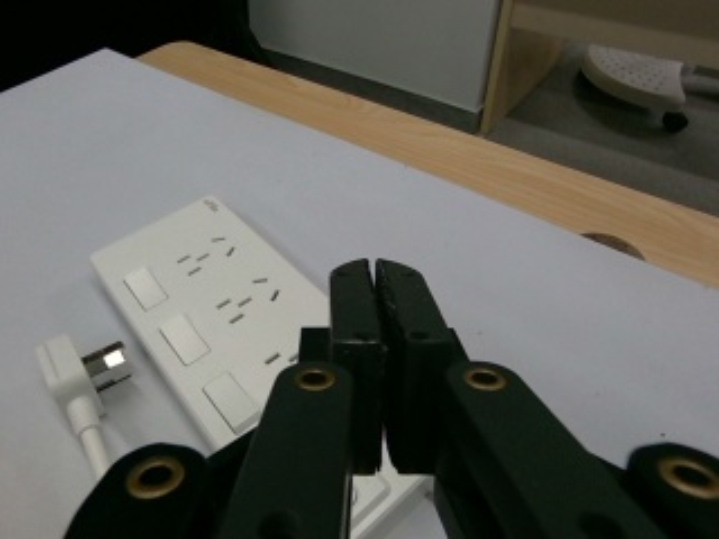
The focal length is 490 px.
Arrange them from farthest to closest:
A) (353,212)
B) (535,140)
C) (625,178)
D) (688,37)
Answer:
(535,140) → (625,178) → (688,37) → (353,212)

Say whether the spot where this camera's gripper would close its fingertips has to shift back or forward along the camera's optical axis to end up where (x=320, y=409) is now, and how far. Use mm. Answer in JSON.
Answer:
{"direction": "back", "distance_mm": 50}

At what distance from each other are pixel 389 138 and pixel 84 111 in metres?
0.285

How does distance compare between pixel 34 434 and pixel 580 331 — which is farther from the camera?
pixel 580 331

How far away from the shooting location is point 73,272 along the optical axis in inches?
11.72

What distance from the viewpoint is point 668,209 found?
0.359 m

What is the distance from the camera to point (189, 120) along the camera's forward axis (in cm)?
42.3

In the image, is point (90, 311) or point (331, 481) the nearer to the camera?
point (331, 481)

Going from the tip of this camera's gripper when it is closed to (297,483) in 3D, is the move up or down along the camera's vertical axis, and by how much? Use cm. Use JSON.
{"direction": "down", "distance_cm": 1.6}

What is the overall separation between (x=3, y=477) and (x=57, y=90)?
0.405 m

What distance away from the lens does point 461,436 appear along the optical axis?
0.209 ft

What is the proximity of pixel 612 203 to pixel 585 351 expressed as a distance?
6.23 inches

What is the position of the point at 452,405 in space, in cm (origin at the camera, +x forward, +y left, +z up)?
(6.6, -1.2, -1.8)

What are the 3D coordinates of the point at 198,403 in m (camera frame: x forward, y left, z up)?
(0.209, 0.070, -0.058)

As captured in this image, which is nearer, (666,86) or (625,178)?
(625,178)

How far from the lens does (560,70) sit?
174.1cm

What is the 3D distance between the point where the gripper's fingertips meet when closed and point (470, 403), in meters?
0.052

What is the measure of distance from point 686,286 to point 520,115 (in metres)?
1.393

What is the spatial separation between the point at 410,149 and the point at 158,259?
237mm

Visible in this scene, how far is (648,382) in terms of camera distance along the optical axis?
243 millimetres

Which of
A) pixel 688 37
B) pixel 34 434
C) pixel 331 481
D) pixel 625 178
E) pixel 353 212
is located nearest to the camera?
pixel 331 481

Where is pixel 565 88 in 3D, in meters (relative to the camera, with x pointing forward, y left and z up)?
(1.660, -0.681, 0.602)

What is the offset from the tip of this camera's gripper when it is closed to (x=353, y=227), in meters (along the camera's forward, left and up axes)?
(0.209, 0.006, 0.034)

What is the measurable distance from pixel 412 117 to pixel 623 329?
271 millimetres

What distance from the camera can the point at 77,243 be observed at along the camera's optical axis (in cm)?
31.6

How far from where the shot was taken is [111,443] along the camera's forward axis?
0.222 meters

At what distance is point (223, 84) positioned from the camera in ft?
1.677
